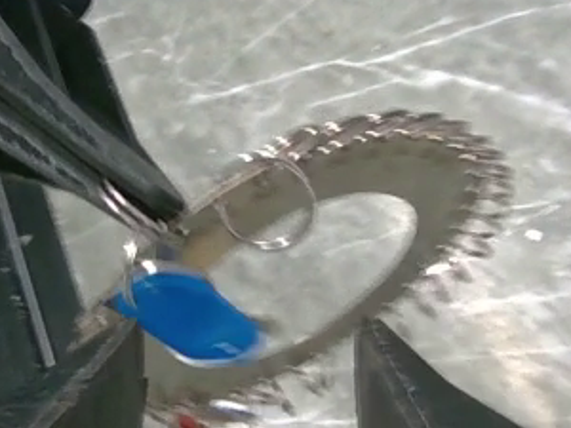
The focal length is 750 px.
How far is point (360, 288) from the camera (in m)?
0.423
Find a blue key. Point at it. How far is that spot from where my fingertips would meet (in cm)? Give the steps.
Where the fingertips would meet: pixel (246, 334), depth ~ 14.9 cm
Blue key: pixel (179, 311), depth ~ 16.7 cm
Forward = object depth - fingertip depth = 16.7 - 14.9 = 1.8 cm
Right of the fingertips ~ -1.5 cm
Down from the fingertips ~ -0.3 cm
Distance = sqrt(forward**2 + right**2 + down**2) = sqrt(1.8**2 + (-1.5)**2 + (-0.3)**2) = 2.4 cm
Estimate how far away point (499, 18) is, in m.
0.468
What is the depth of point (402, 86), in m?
0.468
